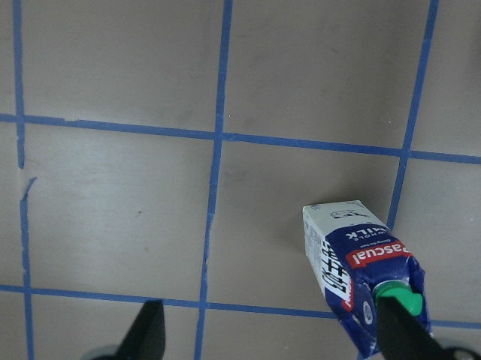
How far off are the gripper fingertips from the green cap? Round it.
16 centimetres
